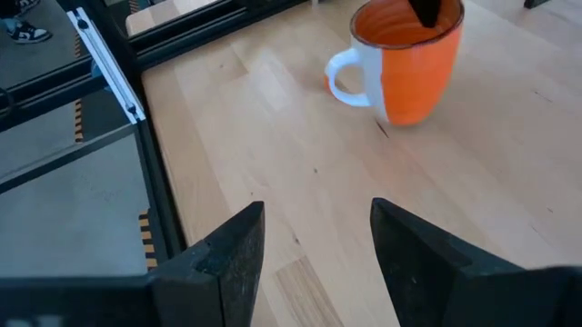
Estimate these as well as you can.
Which of the spot at (356, 78) and the spot at (129, 259) is the camera farther from?
[A] the spot at (129, 259)
[B] the spot at (356, 78)

A

Which of the spot at (350, 120) and the spot at (504, 210) is the camera farther from?
[A] the spot at (350, 120)
[B] the spot at (504, 210)

A

Which of the spot at (546, 288) and the spot at (267, 230) is the camera farther from?
[A] the spot at (546, 288)
[B] the spot at (267, 230)

B

What distance separates the spot at (187, 199) from the camera?
[A] 0.445 m
[B] 0.904 m
[C] 0.313 m
[D] 0.635 m

C

